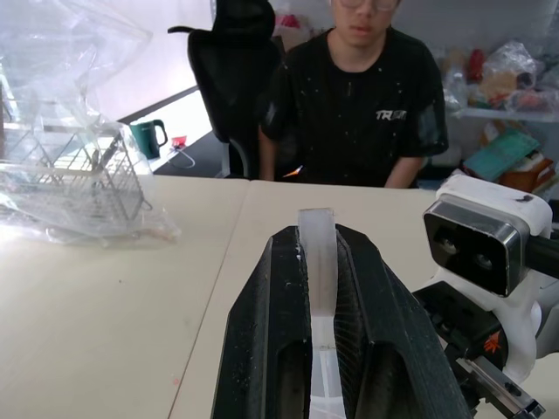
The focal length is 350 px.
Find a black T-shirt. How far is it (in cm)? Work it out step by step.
Pixel: (354, 121)
Opposite edges: (263, 117), (444, 102)
Apparent span = √((444 - 263)² + (117 - 102)²) = 182 px
Real span ≈ 46.8 cm
Distance from the camera = focal length × real span / apparent span = 350 × 46.8 / 182 = 90.0 cm
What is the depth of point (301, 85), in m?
0.885
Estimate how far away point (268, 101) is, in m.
0.925
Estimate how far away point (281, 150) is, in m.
0.981
